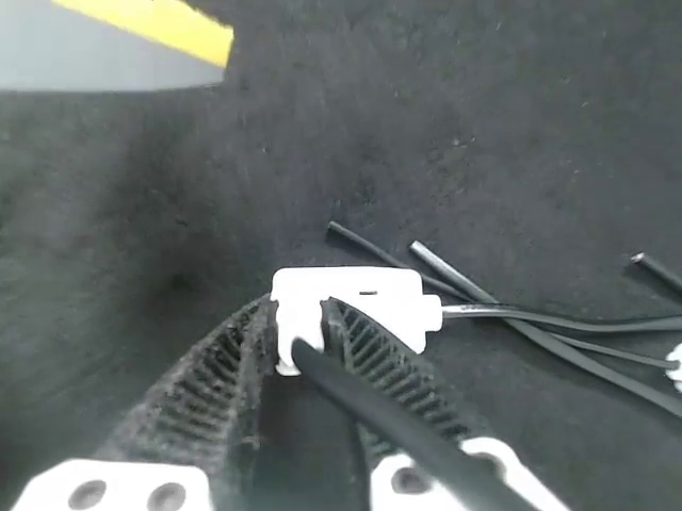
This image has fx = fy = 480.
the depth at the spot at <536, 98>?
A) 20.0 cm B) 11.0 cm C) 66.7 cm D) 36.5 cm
A

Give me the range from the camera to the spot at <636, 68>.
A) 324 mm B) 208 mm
B

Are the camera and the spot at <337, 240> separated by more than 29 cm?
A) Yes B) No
B

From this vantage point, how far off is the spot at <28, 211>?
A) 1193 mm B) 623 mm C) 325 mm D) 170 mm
D

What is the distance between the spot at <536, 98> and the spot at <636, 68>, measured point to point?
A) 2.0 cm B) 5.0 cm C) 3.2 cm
B

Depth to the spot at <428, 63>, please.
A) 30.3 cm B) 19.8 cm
B

